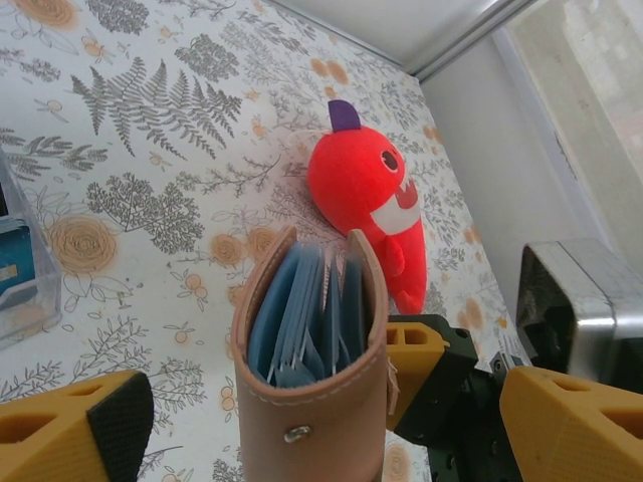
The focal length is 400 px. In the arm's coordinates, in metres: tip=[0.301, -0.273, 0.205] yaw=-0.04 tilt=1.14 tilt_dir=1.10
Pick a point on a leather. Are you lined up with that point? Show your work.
Leather: at (343, 407)
Where the gripper would land, going straight down: (94, 436)
Gap right in the picture ≈ 0.001 m
Gap up in the picture ≈ -0.005 m, after correcting for the viewing angle (in raw pixels, the point is above the landing spot)
Picture right, in the arm's axes = (cos(yaw), sin(yaw)) = (cos(-0.04), sin(-0.04)) = (0.999, -0.040)
Picture up, in the arm's axes = (-sin(yaw), cos(yaw)) = (0.040, 0.999)
Move = gap right * picture right + gap up * picture up = 0.001 * (0.999, -0.040) + (-0.005) * (0.040, 0.999) = (0.001, -0.005) m
New position = tip + move = (0.301, -0.273) + (0.001, -0.005) = (0.302, -0.278) m
Distance to move = sqrt(0.001^2 + (-0.005)^2) = 0.005 m
Lined up (within 0.02 m)? 0.005 < 0.02, so yes
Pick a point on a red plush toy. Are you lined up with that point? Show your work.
Red plush toy: at (363, 188)
Where the gripper would land, going straight down: (94, 436)
Gap right in the picture ≈ 0.150 m
Gap up in the picture ≈ 0.200 m
Picture right, in the arm's axes = (cos(yaw), sin(yaw)) = (cos(-0.04), sin(-0.04)) = (0.999, -0.040)
Picture up, in the arm's axes = (-sin(yaw), cos(yaw)) = (0.040, 0.999)
Move = gap right * picture right + gap up * picture up = 0.150 * (0.999, -0.040) + 0.200 * (0.040, 0.999) = (0.158, 0.194) m
New position = tip + move = (0.301, -0.273) + (0.158, 0.194) = (0.459, -0.079) m
Distance to move = sqrt(0.158^2 + 0.194^2) = 0.250 m
Lined up (within 0.02 m)? 0.250 >= 0.02, so no
